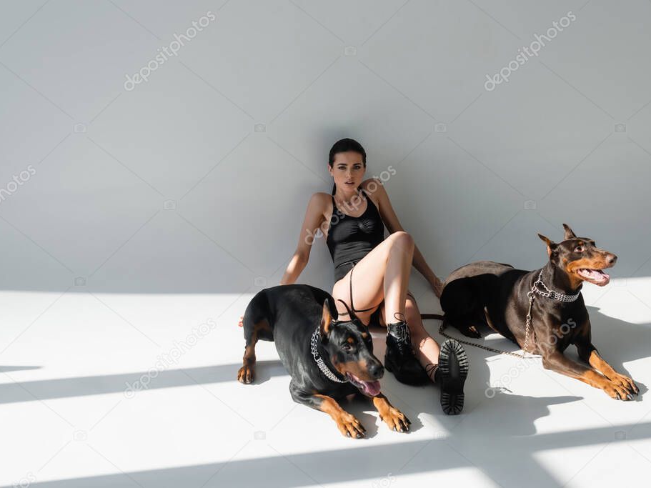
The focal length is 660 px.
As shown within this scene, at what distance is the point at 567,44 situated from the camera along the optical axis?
13.1 ft

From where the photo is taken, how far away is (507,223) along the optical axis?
4245 mm

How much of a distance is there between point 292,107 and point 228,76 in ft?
1.35

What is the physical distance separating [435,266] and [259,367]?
1551 millimetres

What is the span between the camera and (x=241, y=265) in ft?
13.4

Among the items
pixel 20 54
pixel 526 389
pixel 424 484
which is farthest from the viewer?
pixel 20 54

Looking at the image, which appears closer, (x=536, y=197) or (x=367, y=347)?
(x=367, y=347)

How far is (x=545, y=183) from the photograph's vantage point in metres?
4.22

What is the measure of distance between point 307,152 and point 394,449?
78.9 inches

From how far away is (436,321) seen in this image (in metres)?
3.59

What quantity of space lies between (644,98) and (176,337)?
3.21 metres

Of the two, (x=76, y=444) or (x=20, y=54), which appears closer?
(x=76, y=444)

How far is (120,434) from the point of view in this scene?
2641 mm

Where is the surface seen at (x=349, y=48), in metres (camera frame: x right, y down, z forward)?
(0.14, -1.13, 3.80)

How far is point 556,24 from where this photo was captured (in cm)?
396

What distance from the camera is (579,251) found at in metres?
2.78

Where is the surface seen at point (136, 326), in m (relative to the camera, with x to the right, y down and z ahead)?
(-1.02, 0.44, 3.53)

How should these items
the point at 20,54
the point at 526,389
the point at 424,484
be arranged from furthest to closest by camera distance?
1. the point at 20,54
2. the point at 526,389
3. the point at 424,484

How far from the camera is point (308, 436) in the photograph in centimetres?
261

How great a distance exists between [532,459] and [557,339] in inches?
27.2

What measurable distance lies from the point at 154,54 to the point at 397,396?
7.68 feet

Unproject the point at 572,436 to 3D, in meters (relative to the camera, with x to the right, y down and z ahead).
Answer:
(0.95, 0.74, 2.55)

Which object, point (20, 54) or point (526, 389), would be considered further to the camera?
point (20, 54)
